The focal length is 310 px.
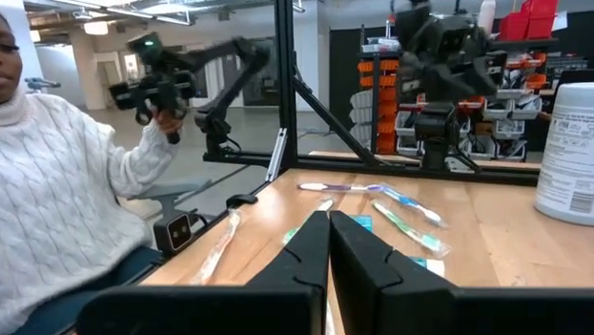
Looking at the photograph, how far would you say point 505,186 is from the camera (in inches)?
25.41

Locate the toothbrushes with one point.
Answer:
[325, 204]

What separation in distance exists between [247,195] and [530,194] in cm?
56.4

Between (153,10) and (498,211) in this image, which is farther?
(153,10)

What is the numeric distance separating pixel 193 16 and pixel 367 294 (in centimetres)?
565.9

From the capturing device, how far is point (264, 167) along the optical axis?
861 millimetres

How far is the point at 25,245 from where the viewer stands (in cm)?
46.0

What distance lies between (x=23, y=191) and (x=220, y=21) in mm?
5127

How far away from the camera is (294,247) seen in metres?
0.07

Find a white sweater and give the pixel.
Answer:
(48, 187)

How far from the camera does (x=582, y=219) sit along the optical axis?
18.63 inches

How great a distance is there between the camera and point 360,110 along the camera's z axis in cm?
304.4

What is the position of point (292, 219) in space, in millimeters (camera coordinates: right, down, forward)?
(-9, 92, 548)

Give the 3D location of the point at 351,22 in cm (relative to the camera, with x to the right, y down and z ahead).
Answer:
(85.0, -227.2, 483.4)

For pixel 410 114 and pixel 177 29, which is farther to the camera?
pixel 177 29

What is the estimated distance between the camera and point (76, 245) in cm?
51.7

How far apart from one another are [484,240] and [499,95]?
195.5 centimetres

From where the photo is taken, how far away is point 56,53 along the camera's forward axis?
4.43 metres

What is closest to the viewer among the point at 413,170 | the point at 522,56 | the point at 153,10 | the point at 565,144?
the point at 565,144
